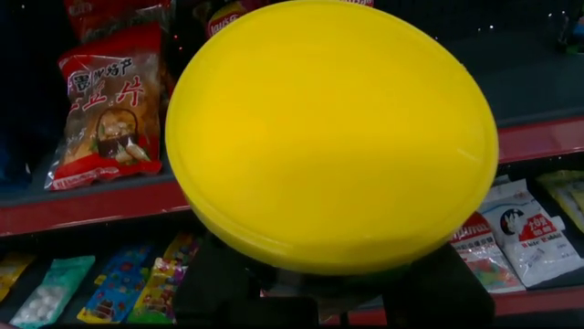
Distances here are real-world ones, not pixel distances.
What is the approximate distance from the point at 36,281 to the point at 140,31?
0.80 metres

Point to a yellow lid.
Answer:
(333,137)

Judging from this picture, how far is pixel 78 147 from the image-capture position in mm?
427

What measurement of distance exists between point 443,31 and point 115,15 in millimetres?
609

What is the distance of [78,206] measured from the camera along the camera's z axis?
1.355 ft

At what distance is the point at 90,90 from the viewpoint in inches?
18.35

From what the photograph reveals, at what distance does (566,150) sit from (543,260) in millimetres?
399

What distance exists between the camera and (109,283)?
77.9 cm

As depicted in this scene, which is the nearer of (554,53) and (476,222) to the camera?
(554,53)

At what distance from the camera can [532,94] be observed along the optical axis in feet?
1.23

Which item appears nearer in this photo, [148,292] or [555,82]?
[555,82]

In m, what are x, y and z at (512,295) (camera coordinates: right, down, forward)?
(0.434, 0.246, 0.588)

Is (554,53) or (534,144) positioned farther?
(554,53)

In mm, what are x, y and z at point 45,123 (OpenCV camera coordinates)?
(-474, -90, 563)

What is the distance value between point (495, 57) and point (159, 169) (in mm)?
551

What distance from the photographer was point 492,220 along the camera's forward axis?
0.66 m

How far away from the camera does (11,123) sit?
0.49 metres

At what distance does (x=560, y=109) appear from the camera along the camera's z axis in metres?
0.33
